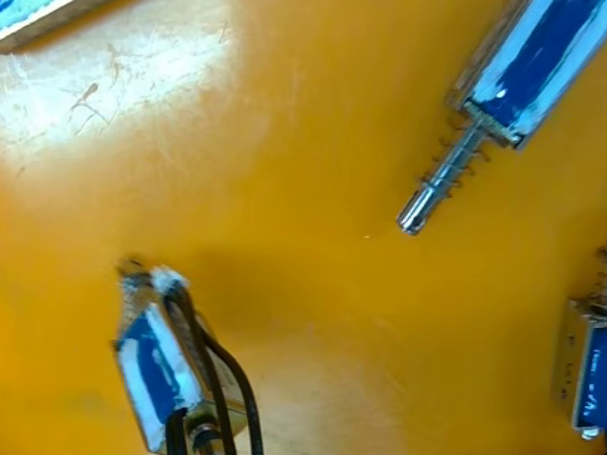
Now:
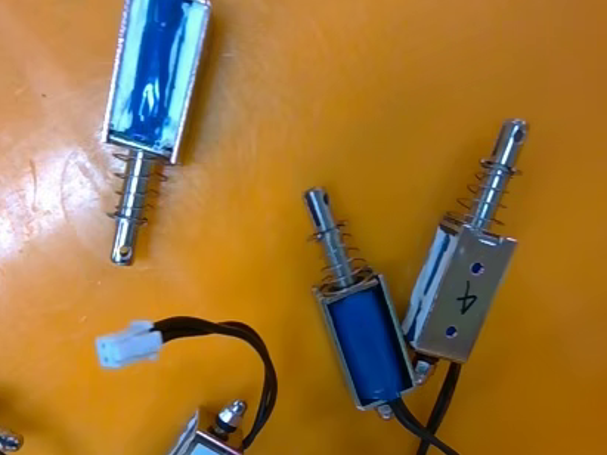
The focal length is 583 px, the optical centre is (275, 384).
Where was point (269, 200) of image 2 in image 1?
[570, 202]
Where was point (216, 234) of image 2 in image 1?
[502, 221]
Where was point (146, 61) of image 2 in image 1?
[544, 33]
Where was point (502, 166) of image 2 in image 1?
out of view
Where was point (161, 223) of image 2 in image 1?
[453, 196]
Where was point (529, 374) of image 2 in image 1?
out of view
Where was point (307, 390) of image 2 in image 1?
[516, 391]
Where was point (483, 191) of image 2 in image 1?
out of view
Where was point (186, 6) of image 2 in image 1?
out of view
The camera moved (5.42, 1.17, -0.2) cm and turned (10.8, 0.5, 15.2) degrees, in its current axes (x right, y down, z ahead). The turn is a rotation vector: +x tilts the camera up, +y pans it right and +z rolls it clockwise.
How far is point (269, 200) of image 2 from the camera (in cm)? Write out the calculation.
In image 1: (570, 202)
Lens distortion: small
Without the rotation = (570, 202) rotated by (-10.8, -0.5, -15.2) degrees = (508, 251)
Parallax in x = 508 − 269 = 239 px
Pixels from centre = 508 − 275 = 233 px
Depth = (focal length × move right − pixels from centre × move ahead) / parallax = (583 × 5.42 − 233 × (-0.2)) / 239 = (3159.86 − (-46.6)) / 239 = 3206.46 / 239 = 13.4 cm
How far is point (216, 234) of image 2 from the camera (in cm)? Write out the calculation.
In image 1: (502, 221)
Lens distortion: small
Without the rotation = (502, 221) rotated by (-10.8, -0.5, -15.2) degrees = (453, 284)
Parallax in x = 453 − 216 = 237 px
Pixels from centre = 453 − 275 = 178 px
Depth = (focal length × move right − pixels from centre × move ahead) / parallax = (583 × 5.42 − 178 × (-0.2)) / 237 = (3159.86 − (-35.6)) / 237 = 3195.46 / 237 = 13.5 cm
